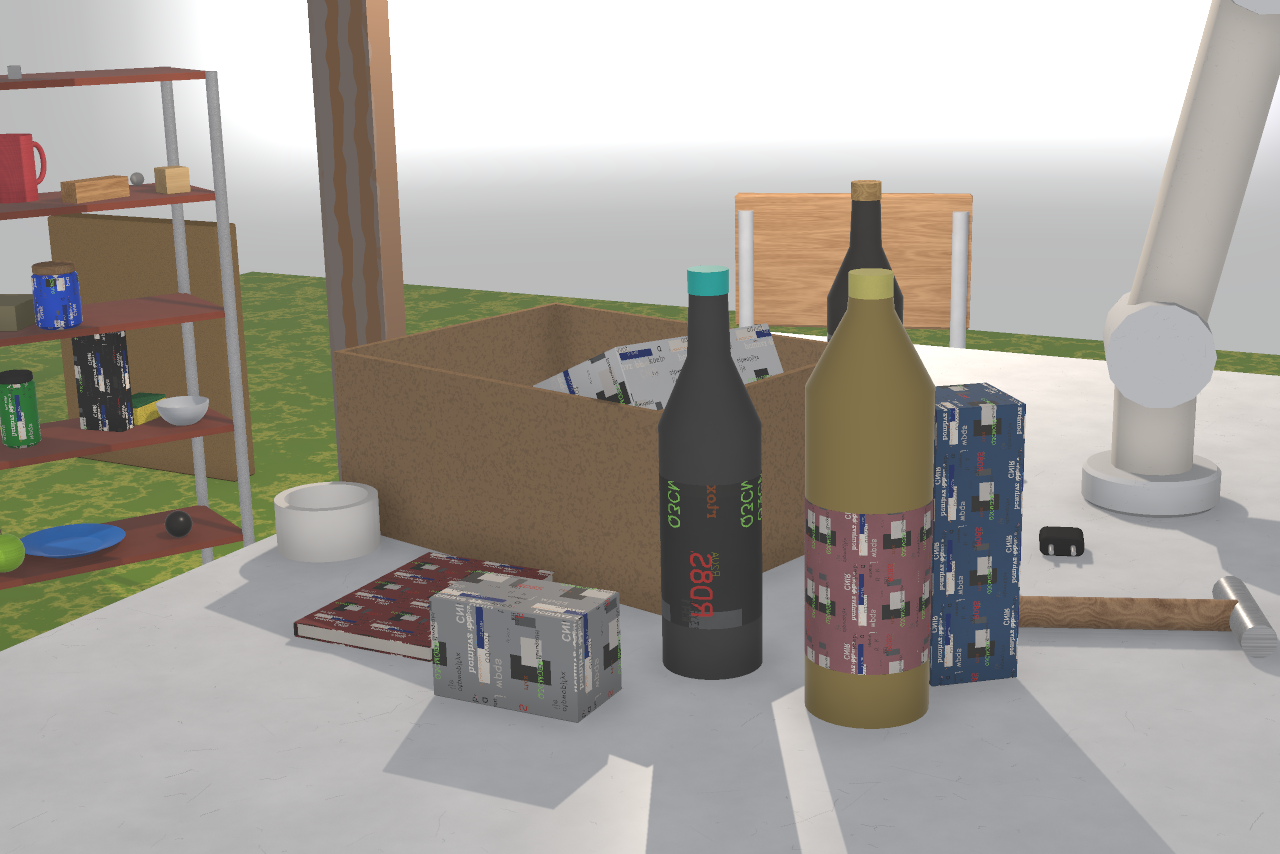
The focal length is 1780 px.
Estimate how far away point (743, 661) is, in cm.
132.2
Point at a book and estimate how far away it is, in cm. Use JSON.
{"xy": [398, 606], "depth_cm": 144.8}
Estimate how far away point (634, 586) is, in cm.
146.4
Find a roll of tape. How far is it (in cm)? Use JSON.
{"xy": [327, 526], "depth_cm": 159.2}
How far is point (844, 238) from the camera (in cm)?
317.7
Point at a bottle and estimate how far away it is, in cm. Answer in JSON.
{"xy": [710, 500], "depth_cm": 128.3}
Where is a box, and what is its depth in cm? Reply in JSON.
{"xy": [526, 645], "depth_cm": 125.2}
